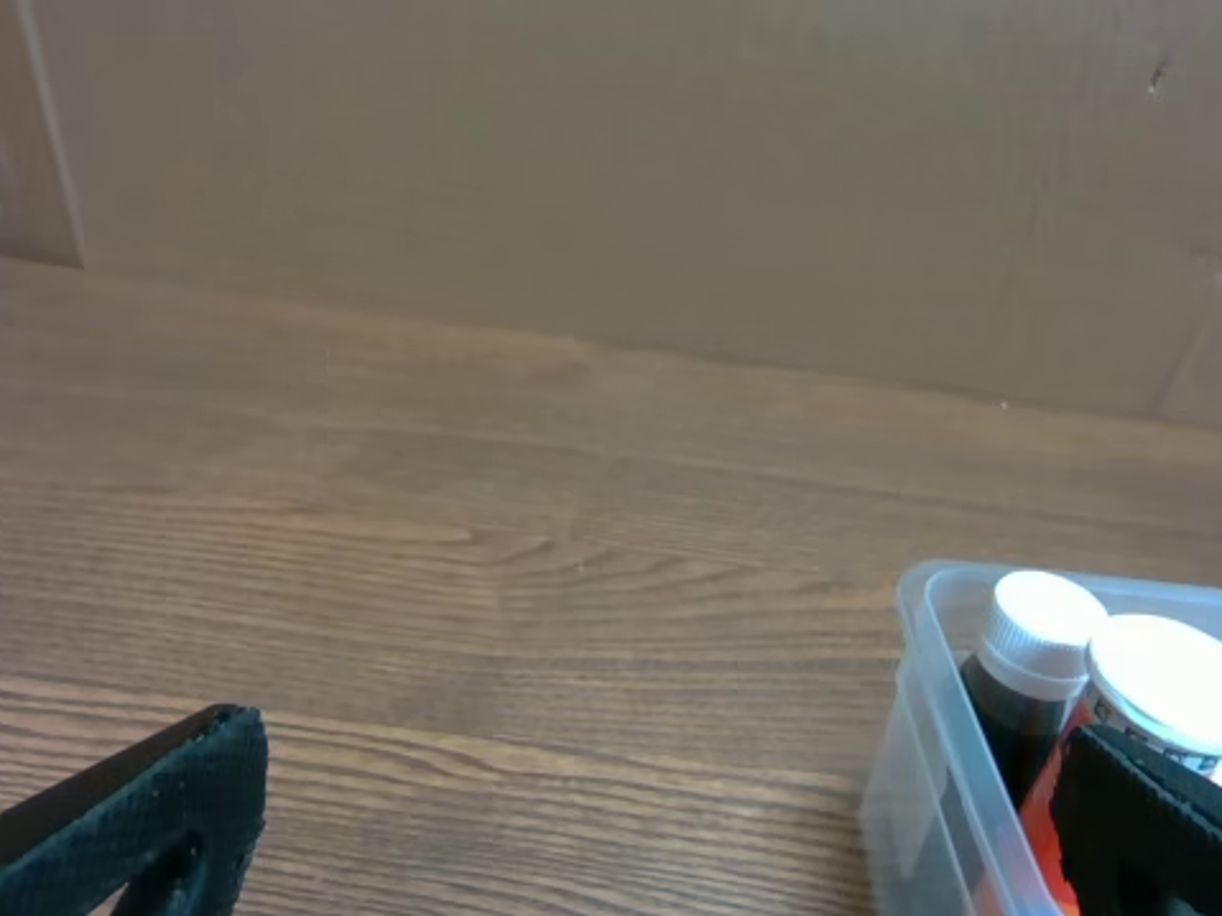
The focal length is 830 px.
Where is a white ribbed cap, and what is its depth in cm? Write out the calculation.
Pixel: (1049, 613)
Opposite edges: (1020, 693), (1059, 576)
Size in pixels = √((1059 - 1020)² + (693 - 576)²) = 123 px
Real size ≈ 3.4 cm
Depth = focal length × real size / size in pixels = 830 × 3.4 / 123 = 22.9 cm
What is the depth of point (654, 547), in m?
0.408
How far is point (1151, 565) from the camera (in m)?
0.454
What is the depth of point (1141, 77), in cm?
51.5
